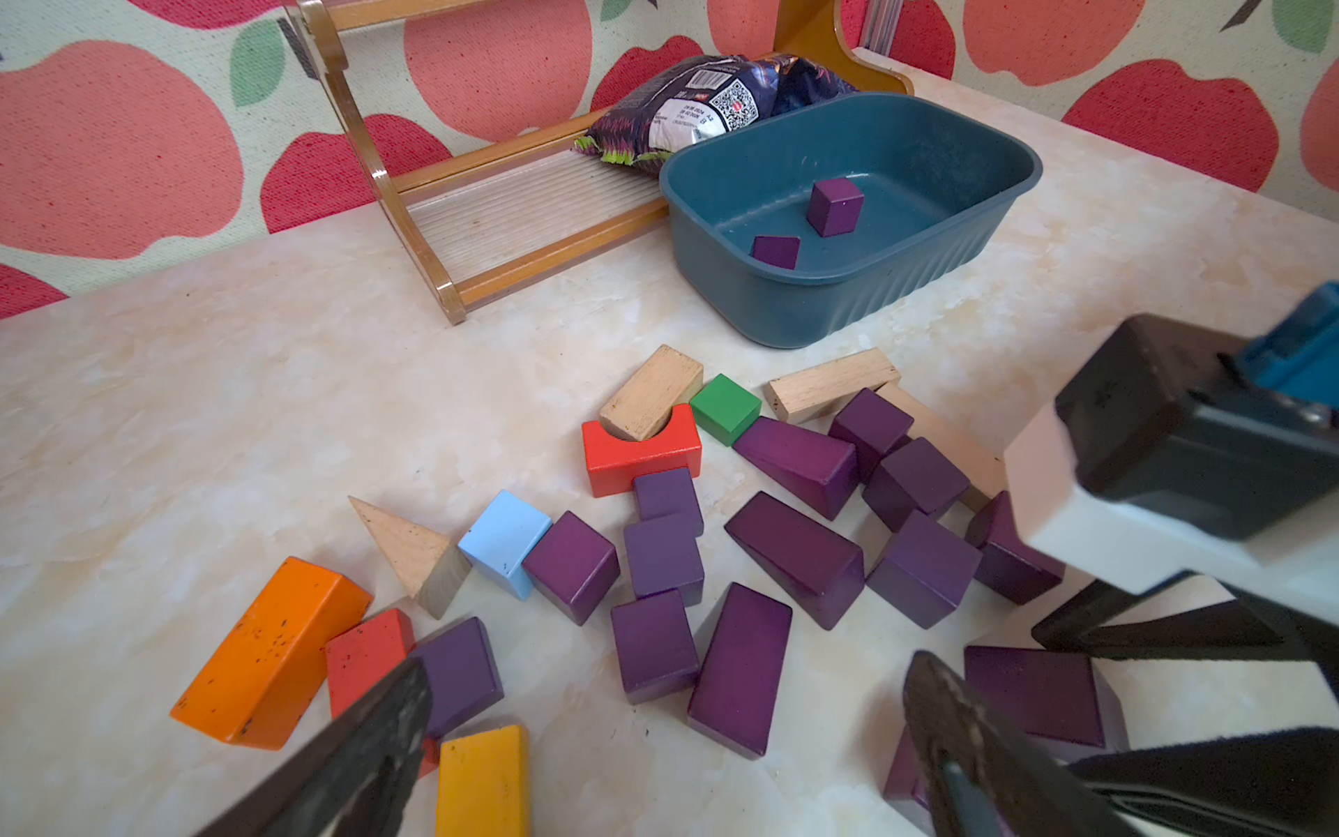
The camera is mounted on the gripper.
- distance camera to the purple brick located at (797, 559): 0.21 metres
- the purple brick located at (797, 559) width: 0.03 metres
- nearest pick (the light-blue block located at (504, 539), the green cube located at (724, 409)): The light-blue block
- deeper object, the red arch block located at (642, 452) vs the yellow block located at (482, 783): The red arch block
